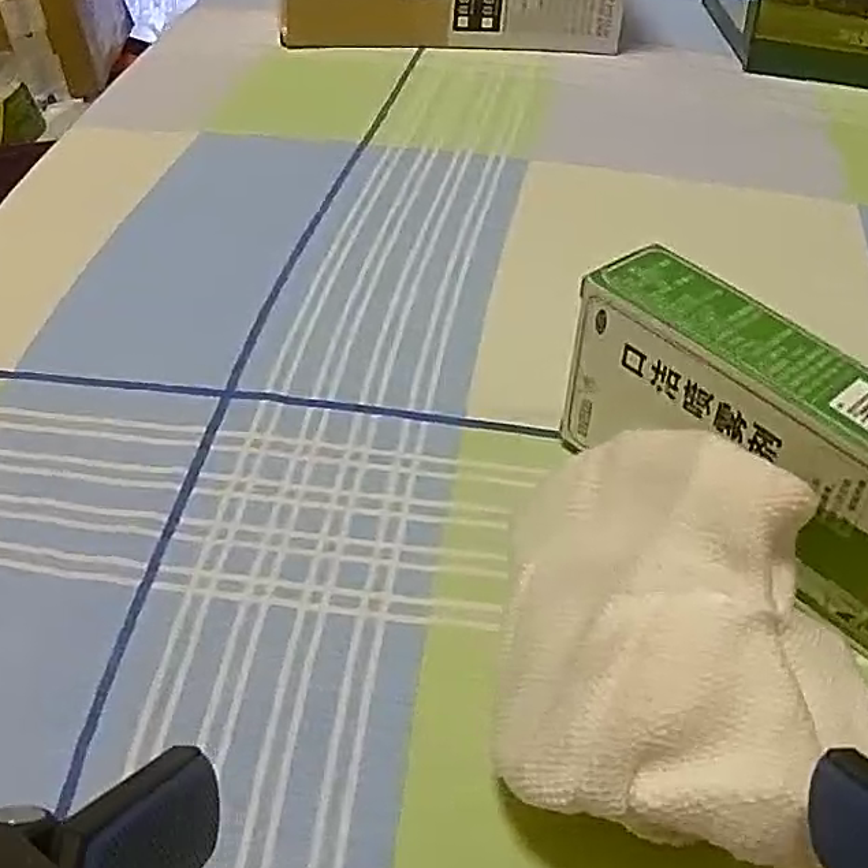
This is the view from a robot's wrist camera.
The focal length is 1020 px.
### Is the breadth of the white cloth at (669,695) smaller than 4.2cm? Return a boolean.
False

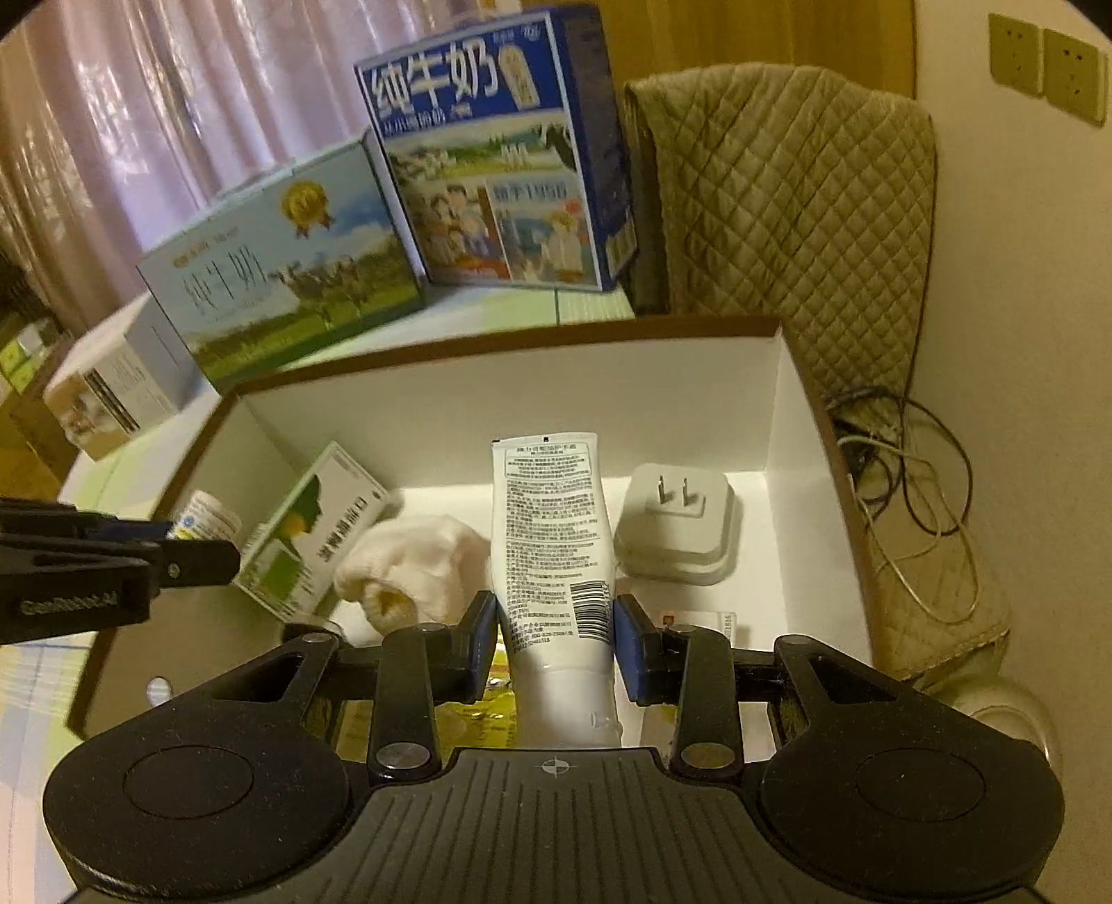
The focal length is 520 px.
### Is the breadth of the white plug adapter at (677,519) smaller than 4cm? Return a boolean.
False

